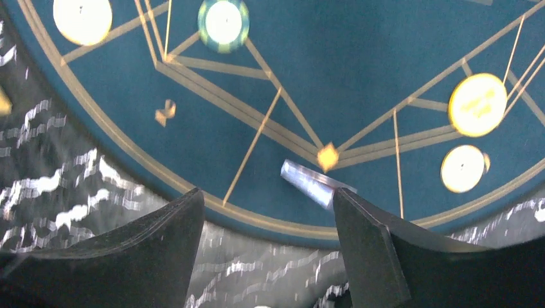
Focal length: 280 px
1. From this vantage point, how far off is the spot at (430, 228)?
10.5 in.
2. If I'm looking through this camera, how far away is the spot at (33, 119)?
8.8 in.
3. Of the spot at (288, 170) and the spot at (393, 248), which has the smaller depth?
The spot at (393, 248).
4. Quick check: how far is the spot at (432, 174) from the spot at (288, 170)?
5.3 in.
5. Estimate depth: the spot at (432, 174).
10.0 in.
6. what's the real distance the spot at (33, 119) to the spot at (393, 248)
10.9 in.
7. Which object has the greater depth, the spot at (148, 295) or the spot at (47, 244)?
The spot at (47, 244).
